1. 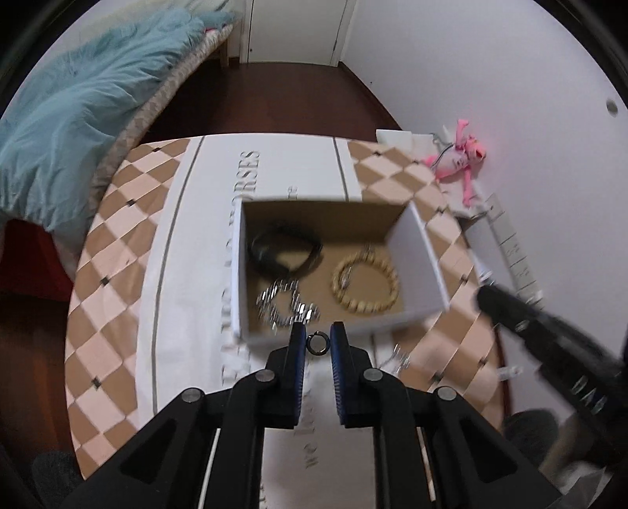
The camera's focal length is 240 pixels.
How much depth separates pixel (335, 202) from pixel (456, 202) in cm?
about 53.7 centimeters
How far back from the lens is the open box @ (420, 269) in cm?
about 23.1 centimeters
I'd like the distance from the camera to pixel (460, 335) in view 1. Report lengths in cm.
about 26.0 centimeters
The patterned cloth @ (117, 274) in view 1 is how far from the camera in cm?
about 21.4 centimeters
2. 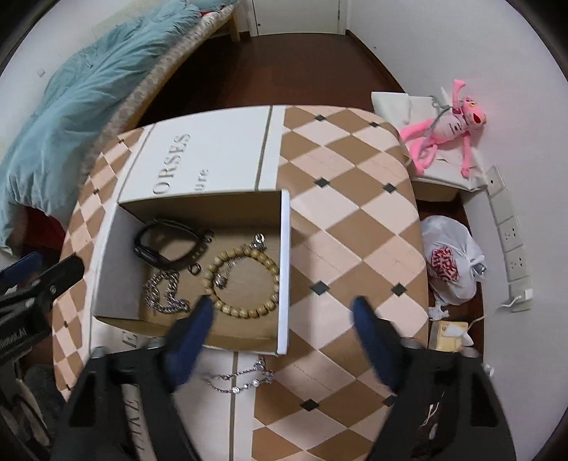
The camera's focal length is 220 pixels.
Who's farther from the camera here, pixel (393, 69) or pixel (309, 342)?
pixel (393, 69)
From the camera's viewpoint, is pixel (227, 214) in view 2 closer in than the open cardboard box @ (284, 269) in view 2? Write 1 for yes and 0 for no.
0
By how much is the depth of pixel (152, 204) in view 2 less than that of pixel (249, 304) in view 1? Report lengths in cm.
4.7 centimeters
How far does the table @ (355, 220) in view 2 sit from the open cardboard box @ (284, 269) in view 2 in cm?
about 12.3 centimeters
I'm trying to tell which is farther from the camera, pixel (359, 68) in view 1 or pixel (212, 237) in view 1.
pixel (359, 68) in view 1
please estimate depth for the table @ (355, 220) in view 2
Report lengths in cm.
about 22.9 centimeters
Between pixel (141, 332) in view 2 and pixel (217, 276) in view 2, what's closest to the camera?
pixel (141, 332) in view 2
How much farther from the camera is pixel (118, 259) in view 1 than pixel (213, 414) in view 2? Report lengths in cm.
5.4 centimeters
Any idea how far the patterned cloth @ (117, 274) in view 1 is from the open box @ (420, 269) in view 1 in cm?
about 34.2 centimeters
